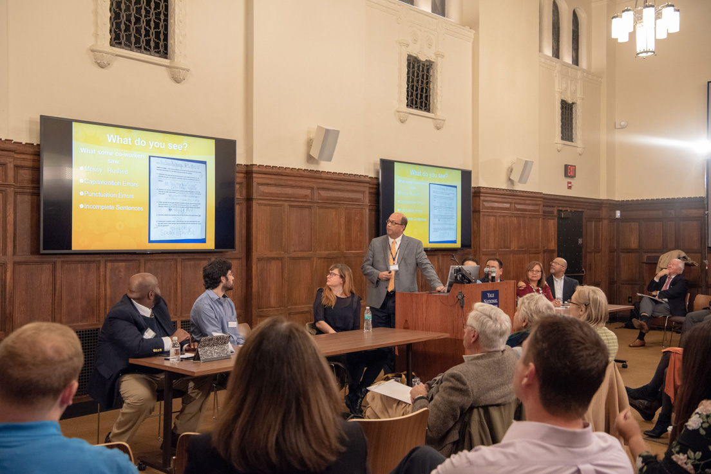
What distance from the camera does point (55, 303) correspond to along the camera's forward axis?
524 cm

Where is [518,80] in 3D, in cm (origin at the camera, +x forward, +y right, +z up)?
(1023, 283, 272)

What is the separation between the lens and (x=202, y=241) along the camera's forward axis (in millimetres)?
6219

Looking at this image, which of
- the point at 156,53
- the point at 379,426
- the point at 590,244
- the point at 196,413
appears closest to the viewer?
the point at 379,426

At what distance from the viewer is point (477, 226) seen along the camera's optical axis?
960cm

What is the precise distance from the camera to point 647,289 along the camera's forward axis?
33.2 feet

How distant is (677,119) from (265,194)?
8.93 m

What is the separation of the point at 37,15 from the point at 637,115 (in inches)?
438

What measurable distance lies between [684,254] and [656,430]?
7.32 metres

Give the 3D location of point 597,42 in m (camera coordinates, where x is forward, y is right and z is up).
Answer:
(12.40, 5.09, 4.11)

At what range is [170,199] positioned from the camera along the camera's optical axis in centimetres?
597

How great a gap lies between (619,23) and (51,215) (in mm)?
6897

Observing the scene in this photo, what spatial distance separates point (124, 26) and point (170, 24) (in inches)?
18.6

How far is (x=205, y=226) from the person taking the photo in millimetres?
6246

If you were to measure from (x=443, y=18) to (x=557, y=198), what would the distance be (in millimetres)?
4313

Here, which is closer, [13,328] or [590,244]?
[13,328]

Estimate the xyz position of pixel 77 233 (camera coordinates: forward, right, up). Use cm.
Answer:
(527, -249, 3)

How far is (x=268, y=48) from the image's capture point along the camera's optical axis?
675 centimetres

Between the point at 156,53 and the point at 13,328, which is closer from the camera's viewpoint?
the point at 13,328

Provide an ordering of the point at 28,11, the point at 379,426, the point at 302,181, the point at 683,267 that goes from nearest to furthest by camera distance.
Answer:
the point at 379,426, the point at 28,11, the point at 302,181, the point at 683,267

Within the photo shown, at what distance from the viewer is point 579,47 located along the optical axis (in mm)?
12273

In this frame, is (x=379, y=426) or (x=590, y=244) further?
(x=590, y=244)

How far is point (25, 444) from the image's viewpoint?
1.37 m
